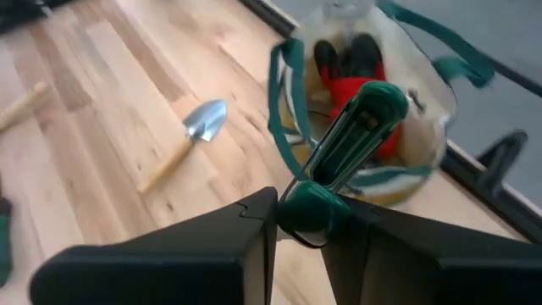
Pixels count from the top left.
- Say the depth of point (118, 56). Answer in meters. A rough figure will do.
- Roughly 0.48 m from the viewpoint.
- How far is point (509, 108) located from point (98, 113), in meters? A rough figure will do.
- roughly 1.77 m
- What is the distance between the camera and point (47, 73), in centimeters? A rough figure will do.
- Around 46 cm.
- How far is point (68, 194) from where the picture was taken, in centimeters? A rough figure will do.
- 35 cm or so.
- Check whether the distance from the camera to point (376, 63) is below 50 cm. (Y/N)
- Y.
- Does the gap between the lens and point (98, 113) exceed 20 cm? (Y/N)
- Y.
